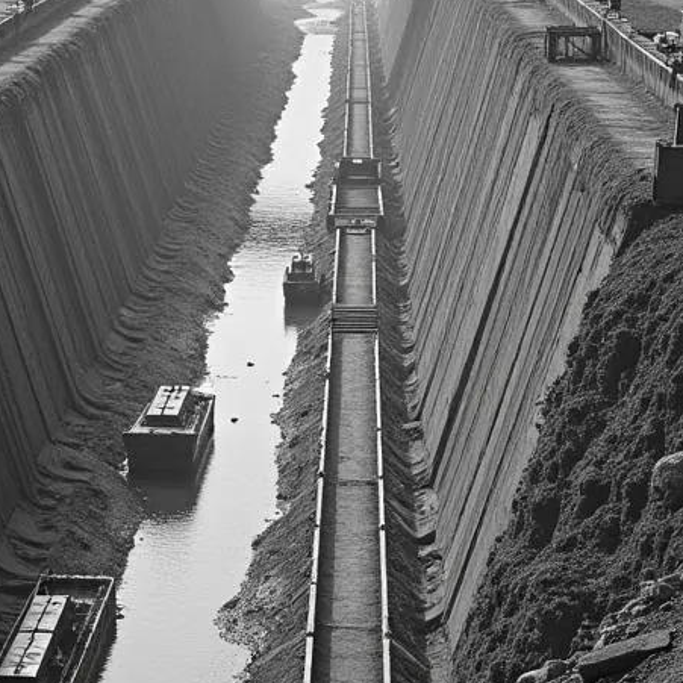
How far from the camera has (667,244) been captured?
116 feet

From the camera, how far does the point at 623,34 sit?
2318 inches

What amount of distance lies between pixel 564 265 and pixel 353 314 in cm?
1687

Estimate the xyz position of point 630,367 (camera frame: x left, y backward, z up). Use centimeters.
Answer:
(-415, -3303, -36)

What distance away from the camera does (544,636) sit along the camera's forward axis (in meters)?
27.0

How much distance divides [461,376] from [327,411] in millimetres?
3670

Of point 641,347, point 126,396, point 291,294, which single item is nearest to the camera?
point 641,347

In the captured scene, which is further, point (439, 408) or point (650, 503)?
point (439, 408)

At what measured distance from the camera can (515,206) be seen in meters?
50.7

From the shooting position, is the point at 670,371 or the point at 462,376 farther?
the point at 462,376

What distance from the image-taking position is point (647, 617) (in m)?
22.4

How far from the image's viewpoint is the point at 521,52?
63013 mm

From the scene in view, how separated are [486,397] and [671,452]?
14.1 meters

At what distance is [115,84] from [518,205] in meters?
30.6

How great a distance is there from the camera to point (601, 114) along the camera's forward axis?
48.7 m

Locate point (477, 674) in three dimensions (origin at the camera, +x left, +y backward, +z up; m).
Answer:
(-1.75, -29.64, -4.28)

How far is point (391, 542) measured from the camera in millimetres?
40229

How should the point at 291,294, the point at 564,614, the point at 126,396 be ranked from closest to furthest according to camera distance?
the point at 564,614 → the point at 126,396 → the point at 291,294

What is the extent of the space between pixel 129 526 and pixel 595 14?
26.3m

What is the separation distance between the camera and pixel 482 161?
61.4 metres

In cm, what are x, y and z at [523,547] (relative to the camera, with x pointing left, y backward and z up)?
(-251, -3188, -285)

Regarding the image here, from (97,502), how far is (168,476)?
2957 millimetres
